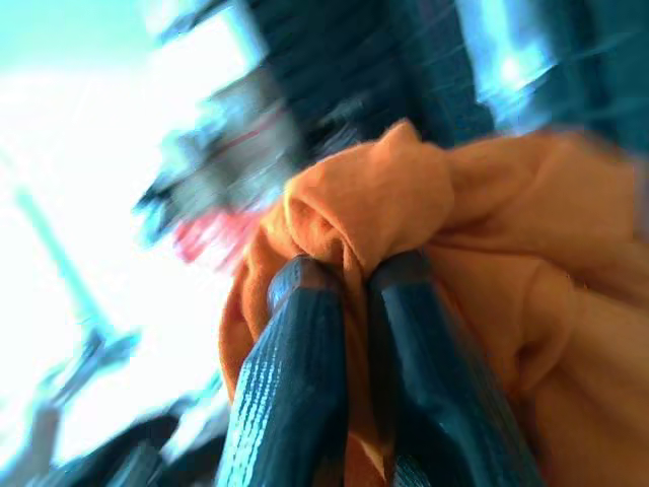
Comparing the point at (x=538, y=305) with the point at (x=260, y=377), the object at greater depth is the point at (x=538, y=305).
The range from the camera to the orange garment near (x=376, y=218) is 0.08 m.
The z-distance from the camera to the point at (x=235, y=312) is 0.10 m.
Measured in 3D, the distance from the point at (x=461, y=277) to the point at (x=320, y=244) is 0.03 m.
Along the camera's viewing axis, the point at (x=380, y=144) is 0.09 m out.
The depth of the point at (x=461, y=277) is 0.09 m.
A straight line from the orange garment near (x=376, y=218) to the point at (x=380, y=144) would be 0.02 m long.
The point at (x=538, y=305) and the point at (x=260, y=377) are 0.06 m apart.
